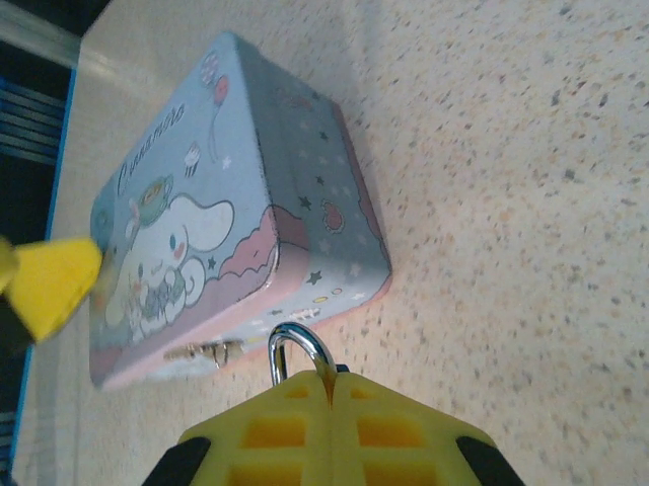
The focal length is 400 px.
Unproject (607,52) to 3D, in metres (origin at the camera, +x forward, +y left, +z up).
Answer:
(0.143, -0.103, 0.071)

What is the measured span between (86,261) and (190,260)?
9.8 centimetres

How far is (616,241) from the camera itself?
13.3cm

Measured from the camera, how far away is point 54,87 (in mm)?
725

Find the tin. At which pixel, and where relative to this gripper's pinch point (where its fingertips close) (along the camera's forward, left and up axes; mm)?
(203, 201), offset (77, 54, 54)

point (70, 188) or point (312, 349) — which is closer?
point (312, 349)

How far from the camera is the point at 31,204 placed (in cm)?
68.3

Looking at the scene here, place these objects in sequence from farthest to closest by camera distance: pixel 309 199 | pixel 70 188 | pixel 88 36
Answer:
pixel 88 36 → pixel 70 188 → pixel 309 199

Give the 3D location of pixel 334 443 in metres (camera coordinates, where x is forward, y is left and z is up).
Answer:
(0.063, -0.001, -0.031)

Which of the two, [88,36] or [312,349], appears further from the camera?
[88,36]

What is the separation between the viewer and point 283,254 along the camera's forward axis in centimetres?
13.5

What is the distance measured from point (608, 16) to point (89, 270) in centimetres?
27.3

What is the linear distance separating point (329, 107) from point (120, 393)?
1.076 feet

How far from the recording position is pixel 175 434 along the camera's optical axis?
0.970 ft

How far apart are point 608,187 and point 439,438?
0.121m

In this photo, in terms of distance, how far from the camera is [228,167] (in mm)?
160

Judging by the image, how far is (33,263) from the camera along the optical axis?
0.223m

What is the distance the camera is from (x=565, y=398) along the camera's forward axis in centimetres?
13.6

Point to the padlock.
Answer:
[299, 350]
